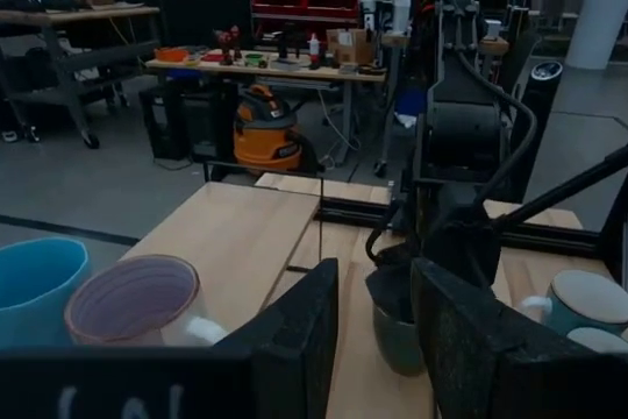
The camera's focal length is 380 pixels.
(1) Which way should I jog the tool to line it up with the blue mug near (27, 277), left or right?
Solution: left
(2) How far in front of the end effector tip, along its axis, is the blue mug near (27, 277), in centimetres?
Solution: 18.0
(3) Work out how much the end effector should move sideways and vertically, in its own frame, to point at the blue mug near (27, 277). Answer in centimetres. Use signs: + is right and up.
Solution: (-28.1, -10.4)
